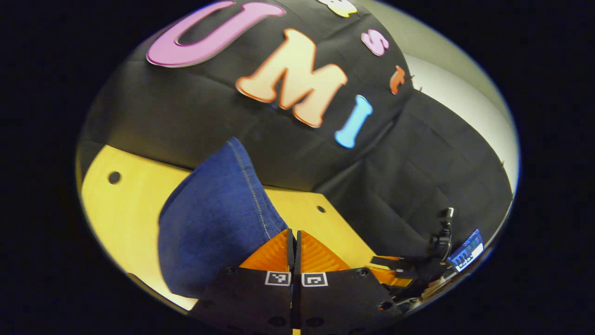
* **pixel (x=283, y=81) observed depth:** 33 centimeters
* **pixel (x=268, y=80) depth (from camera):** 31 centimeters
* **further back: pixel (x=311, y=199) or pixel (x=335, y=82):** pixel (x=311, y=199)
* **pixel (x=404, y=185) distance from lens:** 69 centimeters
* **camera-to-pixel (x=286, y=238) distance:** 12 centimeters
